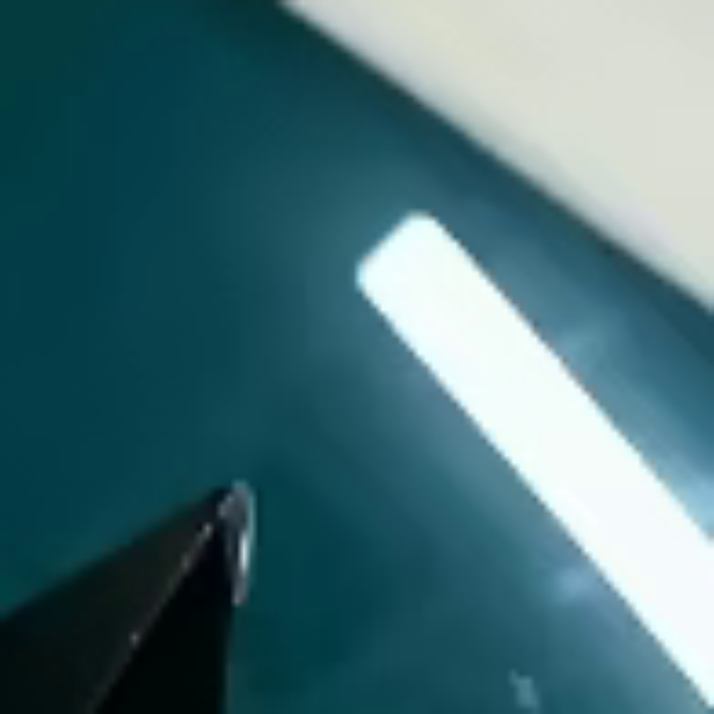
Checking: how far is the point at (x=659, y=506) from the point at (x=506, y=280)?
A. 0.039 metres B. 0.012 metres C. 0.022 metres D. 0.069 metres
D

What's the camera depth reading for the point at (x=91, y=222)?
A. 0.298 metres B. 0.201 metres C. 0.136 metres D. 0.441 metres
D

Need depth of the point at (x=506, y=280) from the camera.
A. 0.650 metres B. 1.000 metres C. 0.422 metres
C

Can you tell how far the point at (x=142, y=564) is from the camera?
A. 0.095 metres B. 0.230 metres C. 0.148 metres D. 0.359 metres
C

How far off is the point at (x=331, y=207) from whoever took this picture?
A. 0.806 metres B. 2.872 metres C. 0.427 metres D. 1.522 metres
C

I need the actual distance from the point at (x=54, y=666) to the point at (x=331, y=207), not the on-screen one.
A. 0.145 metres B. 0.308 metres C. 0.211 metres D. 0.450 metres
B

